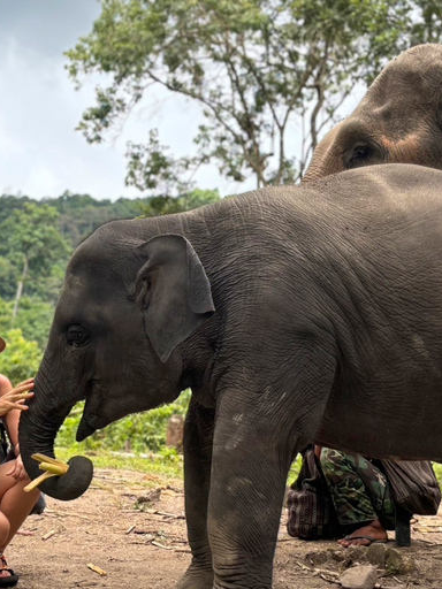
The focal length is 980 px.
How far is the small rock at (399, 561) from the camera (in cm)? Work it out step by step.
Opposite edges: (385, 565), (416, 565)
Actual size ≈ 14.9 cm
Apparent size = 416 − 385 = 31 px
Distance from the camera = focal length × actual size / apparent size = 980 × 14.9 / 31 = 471.0 cm
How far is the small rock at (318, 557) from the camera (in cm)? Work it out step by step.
Opposite edges: (303, 559), (333, 557)
Actual size ≈ 15.6 cm
Apparent size = √((333 − 303)² + (559 − 557)²) = 30 px
Distance from the camera = focal length × actual size / apparent size = 980 × 15.6 / 30 = 509.6 cm
